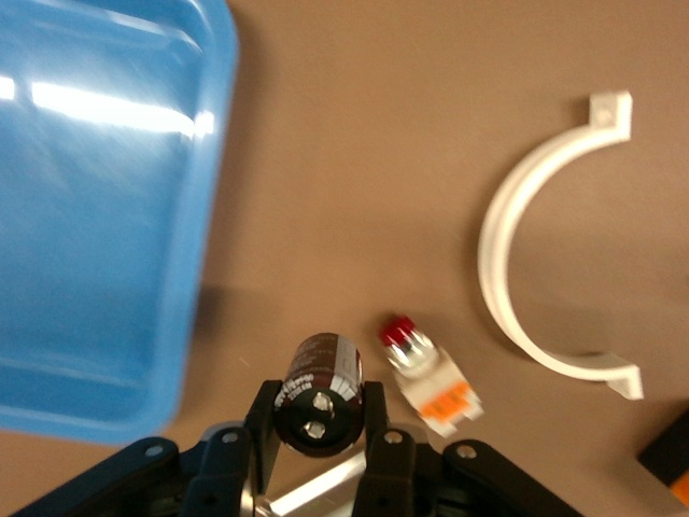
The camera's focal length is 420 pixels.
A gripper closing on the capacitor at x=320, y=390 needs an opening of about one inch.
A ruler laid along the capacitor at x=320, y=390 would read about two inches.
